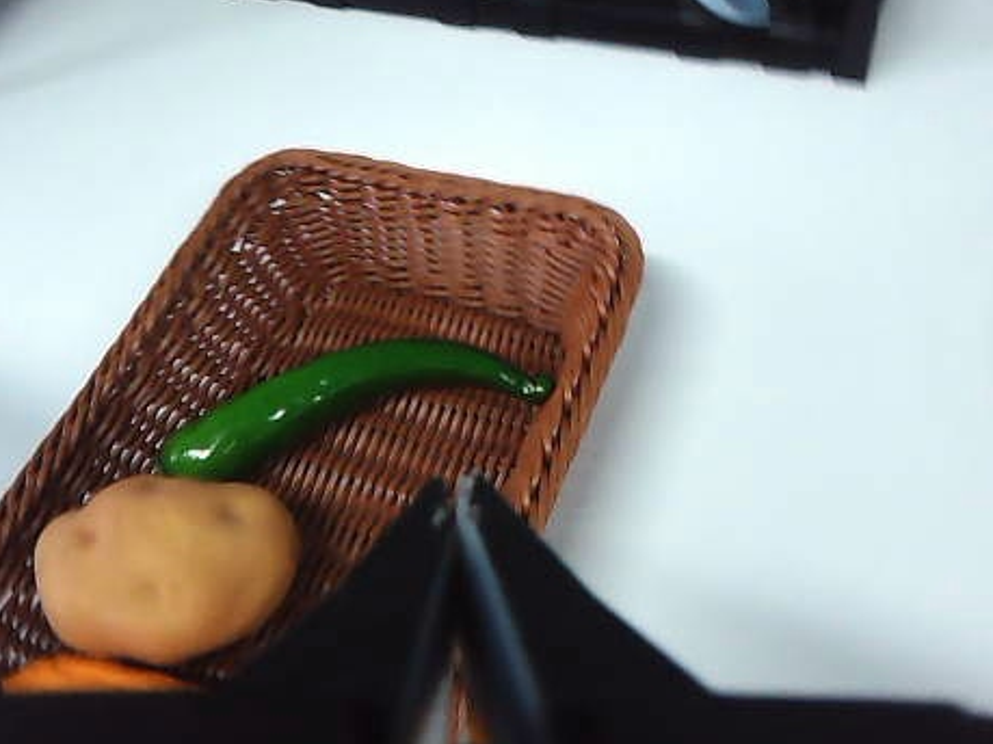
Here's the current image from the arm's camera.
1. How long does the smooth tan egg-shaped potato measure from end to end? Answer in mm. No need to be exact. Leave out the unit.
91
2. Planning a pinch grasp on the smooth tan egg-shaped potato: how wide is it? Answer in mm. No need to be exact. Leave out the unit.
63
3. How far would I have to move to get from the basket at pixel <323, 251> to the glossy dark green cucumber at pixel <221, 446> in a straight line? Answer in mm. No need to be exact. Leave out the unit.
119
